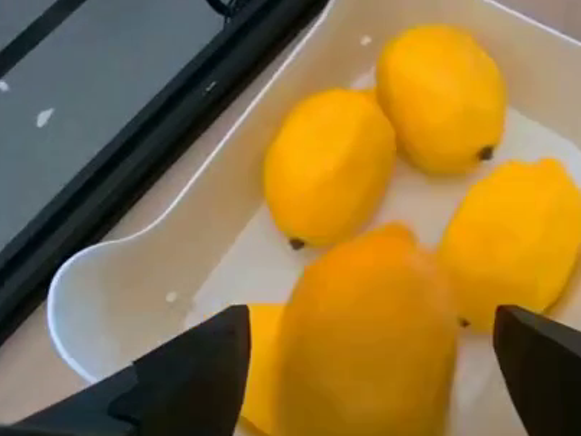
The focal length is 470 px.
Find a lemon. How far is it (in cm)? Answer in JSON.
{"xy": [440, 88], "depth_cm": 17.9}
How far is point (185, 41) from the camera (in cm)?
123.7
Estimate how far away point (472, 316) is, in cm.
17.0
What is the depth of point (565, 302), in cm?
17.1
